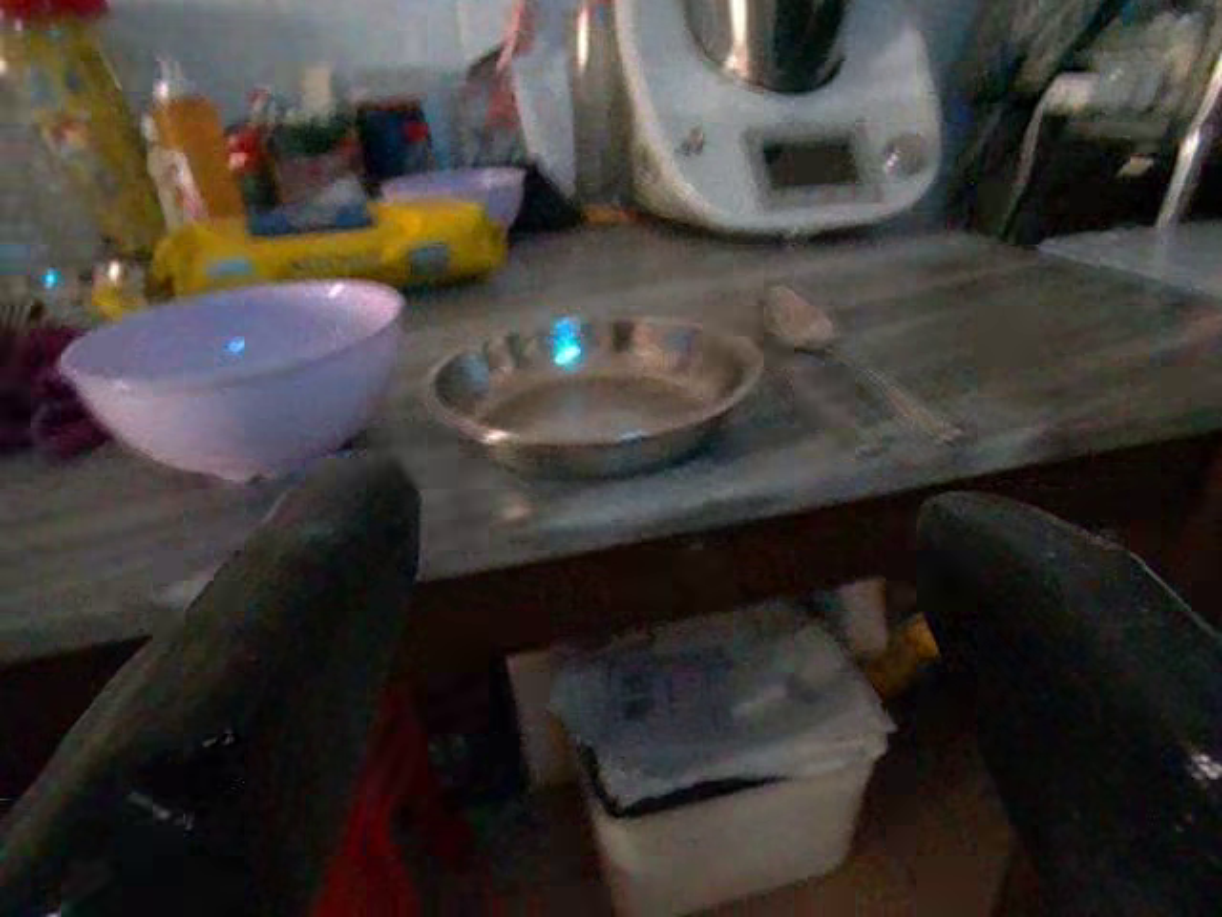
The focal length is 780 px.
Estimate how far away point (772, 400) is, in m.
0.397
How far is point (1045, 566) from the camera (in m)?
0.076
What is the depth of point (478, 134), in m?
0.833
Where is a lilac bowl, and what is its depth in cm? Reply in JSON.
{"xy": [243, 383], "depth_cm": 29.3}
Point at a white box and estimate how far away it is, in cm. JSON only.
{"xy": [749, 841], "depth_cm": 84.4}
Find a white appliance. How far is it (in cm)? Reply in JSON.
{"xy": [736, 157], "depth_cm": 68.9}
